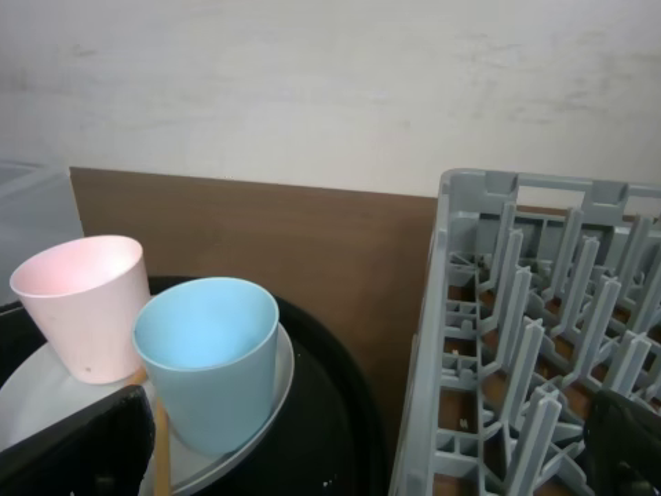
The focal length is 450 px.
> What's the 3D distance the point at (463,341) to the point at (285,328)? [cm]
about 14 cm
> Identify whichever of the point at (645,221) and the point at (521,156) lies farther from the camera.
the point at (521,156)
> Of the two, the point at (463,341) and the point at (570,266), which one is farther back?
the point at (570,266)
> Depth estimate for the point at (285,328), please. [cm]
about 36 cm
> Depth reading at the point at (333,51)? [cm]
about 56 cm
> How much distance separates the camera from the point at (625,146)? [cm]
about 52 cm
